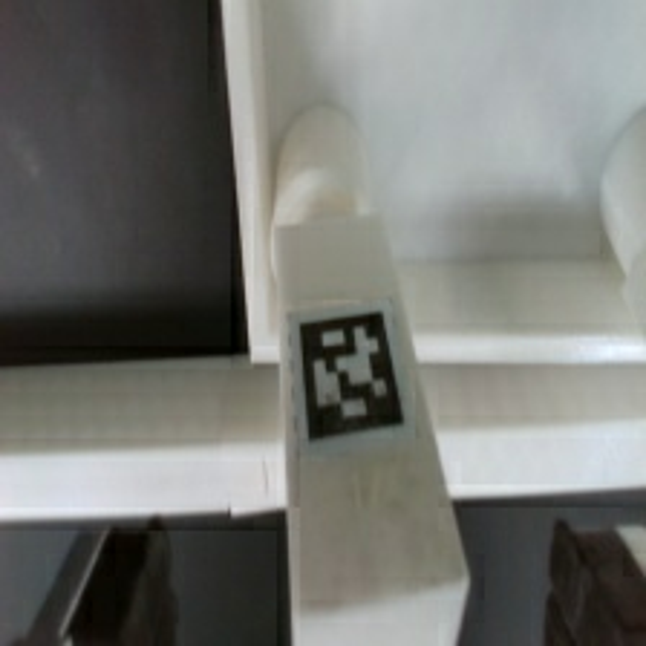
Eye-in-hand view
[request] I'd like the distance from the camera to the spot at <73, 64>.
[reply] Somewhere near 15 centimeters.
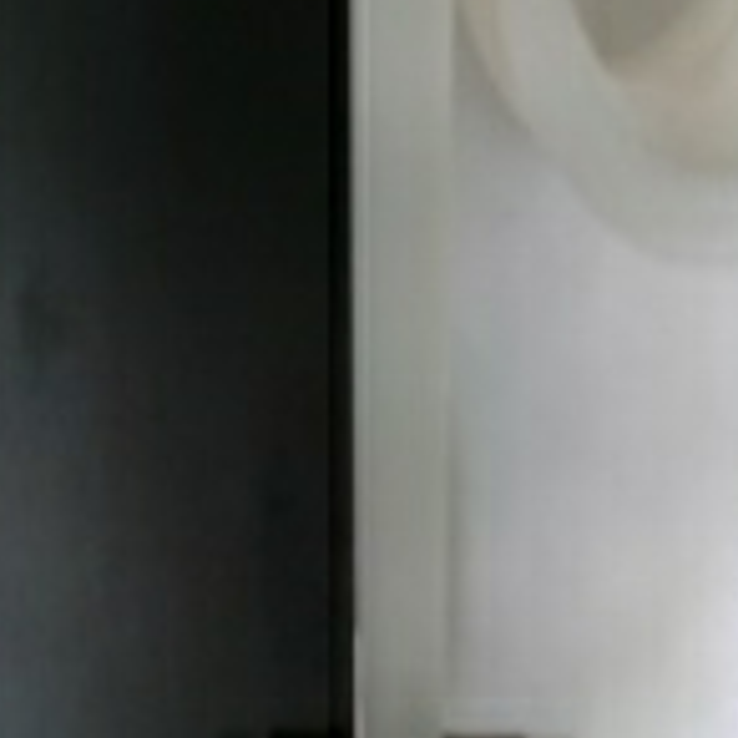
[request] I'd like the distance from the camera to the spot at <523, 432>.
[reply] Somewhere near 11 centimeters.
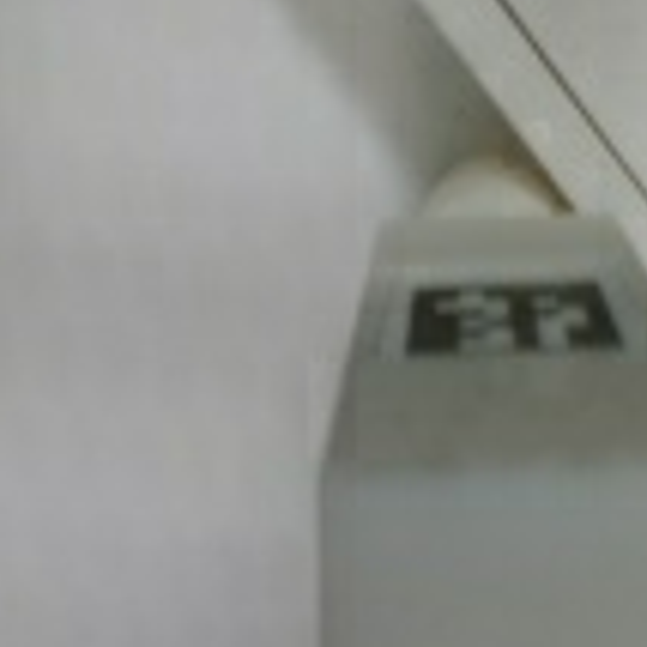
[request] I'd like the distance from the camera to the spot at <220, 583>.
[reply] Somewhere near 17 centimeters.
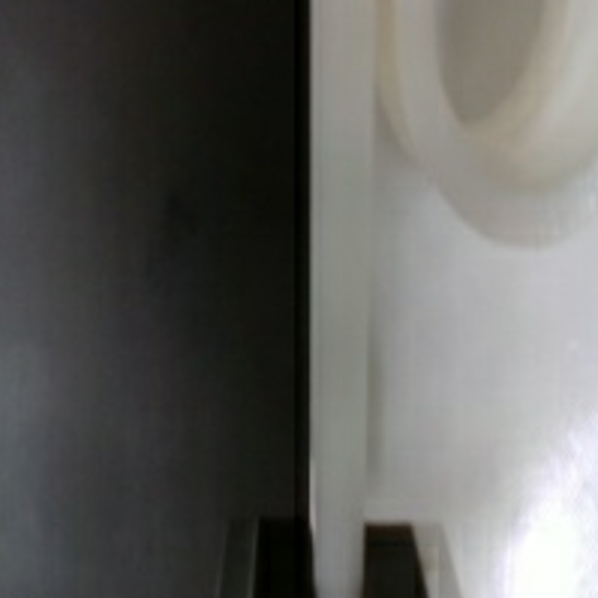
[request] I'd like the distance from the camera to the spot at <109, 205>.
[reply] Somewhere near 9 centimeters.
